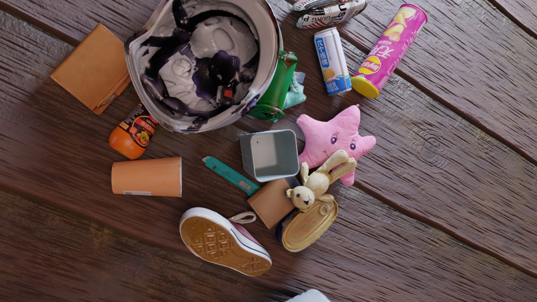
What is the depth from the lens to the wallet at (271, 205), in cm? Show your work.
Edges: (255, 213), (298, 176)
Physical size across the view ~ 12.1 cm
Apparent size = sqrt((298 - 255)**2 + (213 - 176)**2) = 57 px
Focal length ~ 380 px
Depth = focal length * physical size / apparent size = 380 * 12.1 / 57 = 80.7 cm
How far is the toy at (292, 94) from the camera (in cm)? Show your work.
Edges: (297, 72), (282, 117)
Physical size across the view ~ 10.0 cm
Apparent size = sqrt((297 - 282)**2 + (117 - 72)**2) = 47 px
Depth = focal length * physical size / apparent size = 380 * 10.0 / 47 = 80.9 cm
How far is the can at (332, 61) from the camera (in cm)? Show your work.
Edges: (324, 29), (340, 92)
Physical size across the view ~ 13.9 cm
Apparent size = sqrt((340 - 324)**2 + (92 - 29)**2) = 65 px
Depth = focal length * physical size / apparent size = 380 * 13.9 / 65 = 81.3 cm
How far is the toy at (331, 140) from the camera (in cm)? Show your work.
Edges: (350, 105), (350, 186)
Physical size across the view ~ 17.2 cm
Apparent size = 186 - 105 = 81 px
Depth = focal length * physical size / apparent size = 380 * 17.2 / 81 = 80.7 cm
